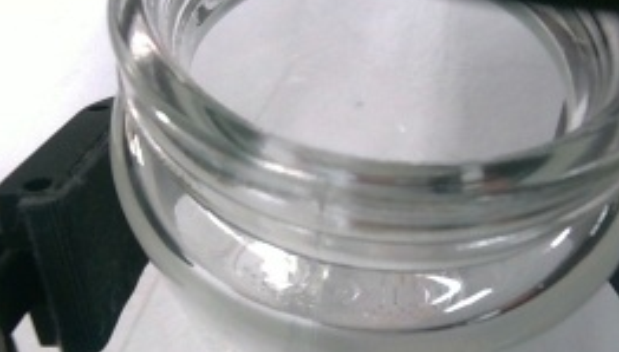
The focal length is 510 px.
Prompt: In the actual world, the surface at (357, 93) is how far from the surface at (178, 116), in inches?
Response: I get 6.5 inches.

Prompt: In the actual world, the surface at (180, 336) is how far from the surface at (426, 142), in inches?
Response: I get 5.2 inches.

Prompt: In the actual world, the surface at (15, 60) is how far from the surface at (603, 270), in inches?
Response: I get 10.7 inches.

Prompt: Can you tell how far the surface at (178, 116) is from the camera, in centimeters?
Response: I'd say 8.8 centimeters.

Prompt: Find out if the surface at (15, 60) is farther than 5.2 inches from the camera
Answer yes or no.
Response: Yes.

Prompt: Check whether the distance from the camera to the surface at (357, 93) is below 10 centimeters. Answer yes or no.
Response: No.

